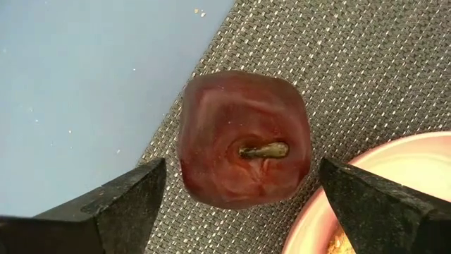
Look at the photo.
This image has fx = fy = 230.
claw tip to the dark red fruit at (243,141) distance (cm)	2.8
